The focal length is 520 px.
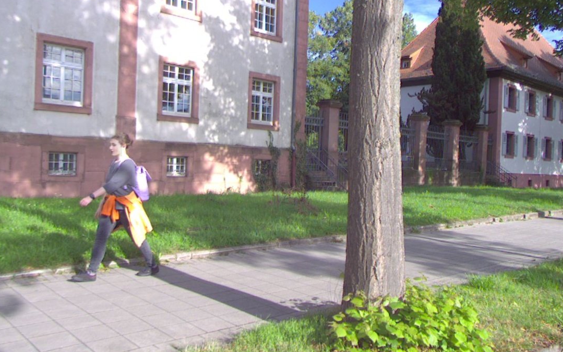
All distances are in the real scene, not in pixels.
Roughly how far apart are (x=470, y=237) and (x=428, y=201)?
5391mm

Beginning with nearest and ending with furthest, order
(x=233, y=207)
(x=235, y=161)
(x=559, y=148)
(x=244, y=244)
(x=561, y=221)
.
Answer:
(x=244, y=244) < (x=233, y=207) < (x=561, y=221) < (x=235, y=161) < (x=559, y=148)

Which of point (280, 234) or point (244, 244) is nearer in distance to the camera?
point (244, 244)

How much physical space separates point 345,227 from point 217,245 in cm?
315

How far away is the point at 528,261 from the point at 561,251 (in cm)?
143

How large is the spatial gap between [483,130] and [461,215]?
21.2m

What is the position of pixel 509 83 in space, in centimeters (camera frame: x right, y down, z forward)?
(1442, -565, 3349)

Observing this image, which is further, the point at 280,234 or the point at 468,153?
the point at 468,153

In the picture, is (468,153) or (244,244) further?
(468,153)

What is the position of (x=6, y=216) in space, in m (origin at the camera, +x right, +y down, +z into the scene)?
(-4.40, 0.63, 8.10)

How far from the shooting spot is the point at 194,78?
17226 millimetres

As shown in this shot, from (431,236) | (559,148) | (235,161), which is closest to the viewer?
(431,236)

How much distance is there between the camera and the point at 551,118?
126 ft

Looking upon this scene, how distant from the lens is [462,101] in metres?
31.4

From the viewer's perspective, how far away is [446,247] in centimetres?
860

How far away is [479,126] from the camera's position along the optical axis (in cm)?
3153

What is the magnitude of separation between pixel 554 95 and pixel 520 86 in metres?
5.74

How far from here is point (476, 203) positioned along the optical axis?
15511 mm

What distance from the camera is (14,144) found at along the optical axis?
13.3 m

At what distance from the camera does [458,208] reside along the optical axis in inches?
524

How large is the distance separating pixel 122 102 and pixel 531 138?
30.8m

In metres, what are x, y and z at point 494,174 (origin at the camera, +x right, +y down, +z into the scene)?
(12.93, -0.10, 32.24)

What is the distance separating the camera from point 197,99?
679 inches
